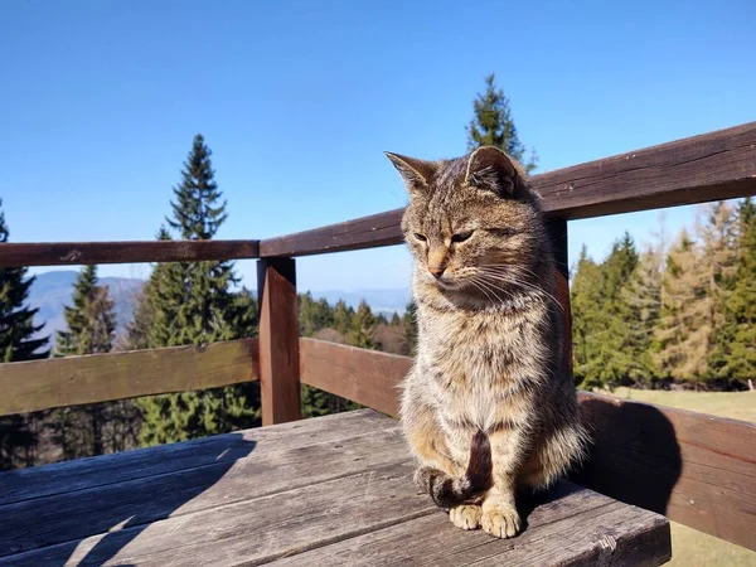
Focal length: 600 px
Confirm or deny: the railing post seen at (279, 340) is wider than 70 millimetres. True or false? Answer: True.
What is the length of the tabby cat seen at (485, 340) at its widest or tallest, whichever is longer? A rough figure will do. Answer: 501 millimetres.
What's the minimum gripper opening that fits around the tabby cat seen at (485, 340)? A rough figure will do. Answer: 189 millimetres.
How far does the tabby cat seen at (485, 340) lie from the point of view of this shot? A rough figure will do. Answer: 773 millimetres.
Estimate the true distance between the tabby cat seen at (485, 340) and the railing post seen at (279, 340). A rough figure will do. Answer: 787 millimetres.
